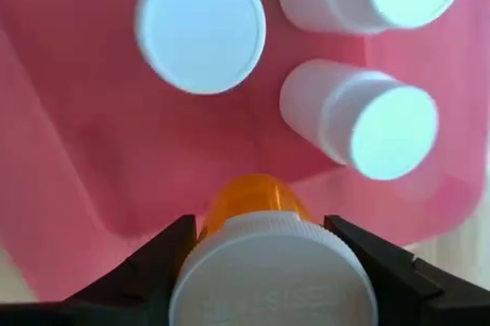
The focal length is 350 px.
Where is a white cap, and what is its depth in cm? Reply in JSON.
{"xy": [201, 23], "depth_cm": 9.6}
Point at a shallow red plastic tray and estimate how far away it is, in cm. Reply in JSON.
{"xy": [88, 153], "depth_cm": 17.6}
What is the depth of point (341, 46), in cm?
18.4
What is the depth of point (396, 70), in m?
0.197
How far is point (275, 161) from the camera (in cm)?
20.1
